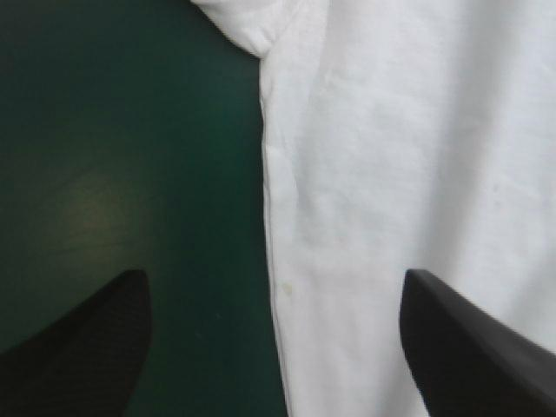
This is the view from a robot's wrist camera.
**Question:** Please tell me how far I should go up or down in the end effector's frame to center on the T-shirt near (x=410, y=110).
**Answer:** 38mm up

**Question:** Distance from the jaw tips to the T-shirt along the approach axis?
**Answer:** approximately 81mm

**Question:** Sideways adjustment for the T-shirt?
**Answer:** 57mm right

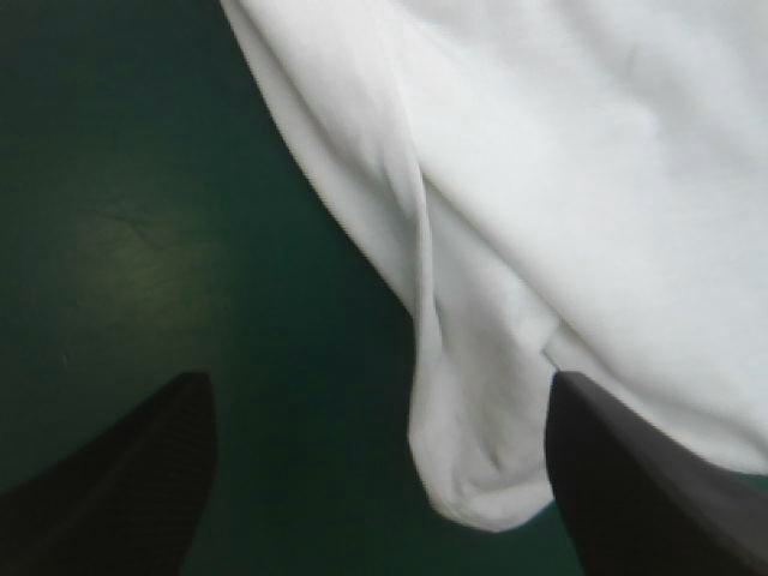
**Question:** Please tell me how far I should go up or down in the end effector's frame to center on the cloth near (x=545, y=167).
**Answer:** 37mm up

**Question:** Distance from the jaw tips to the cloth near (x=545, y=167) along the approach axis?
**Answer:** approximately 62mm

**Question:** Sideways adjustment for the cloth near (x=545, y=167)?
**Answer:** 45mm right

